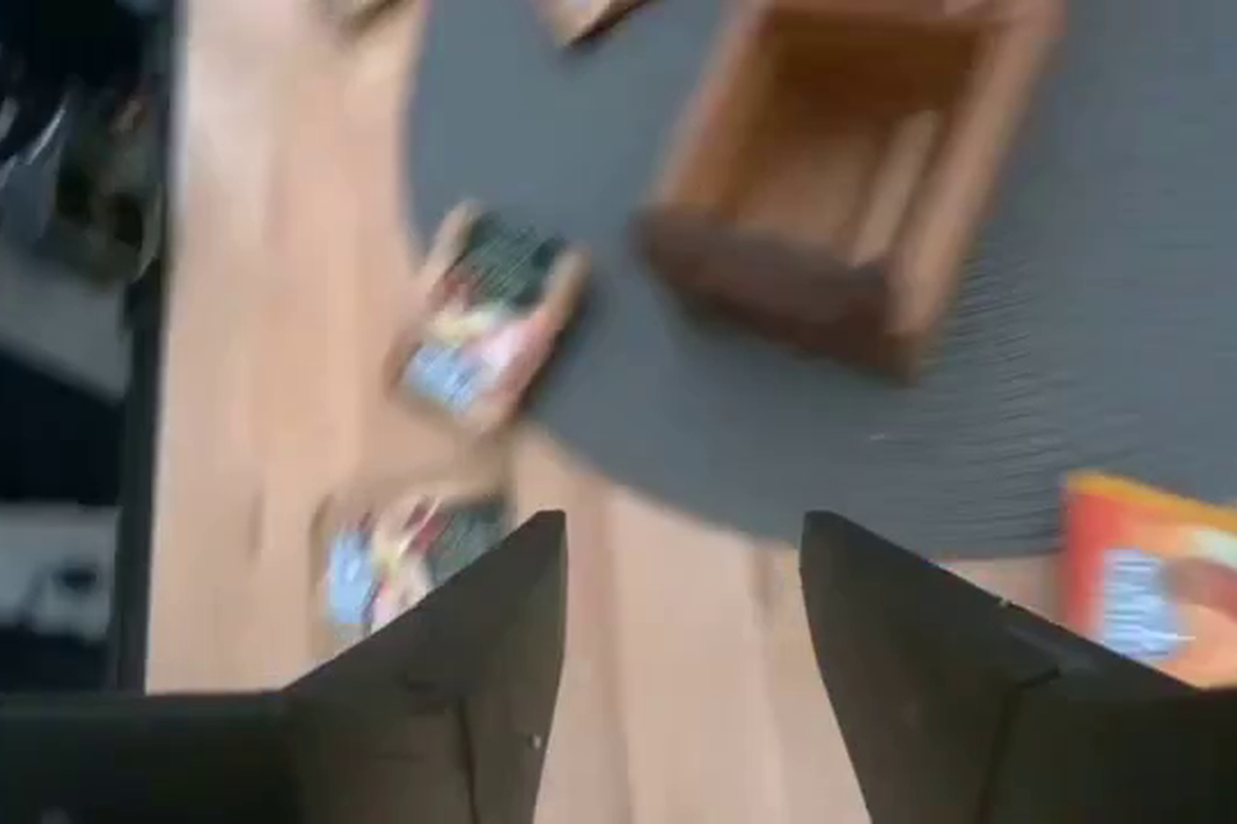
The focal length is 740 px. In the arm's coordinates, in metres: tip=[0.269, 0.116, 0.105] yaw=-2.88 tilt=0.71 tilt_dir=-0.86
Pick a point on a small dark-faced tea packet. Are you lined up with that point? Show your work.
Small dark-faced tea packet: pixel (502, 278)
Spot straight below the gripper: (800, 580)
Gap right in the image ≈ -0.095 m
Gap up in the image ≈ 0.106 m
Image right, in the arm's axes = (cos(yaw), sin(yaw)) = (cos(-2.88), sin(-2.88)) = (-0.966, -0.259)
Image up, in the arm's axes = (-sin(yaw), cos(yaw)) = (0.259, -0.966)
Move = gap right × image right + gap up × image up = -0.095 × (-0.966, -0.259) + 0.106 × (0.259, -0.966) = (0.119, -0.078) m
Goal = tip + move = (0.269, 0.116) + (0.119, -0.078) = (0.388, 0.038) m
Length of the move = √(0.119² + (-0.078)²) = 0.142 m
Lined up (within 0.02 m)? 0.142 ≥ 0.02, so no
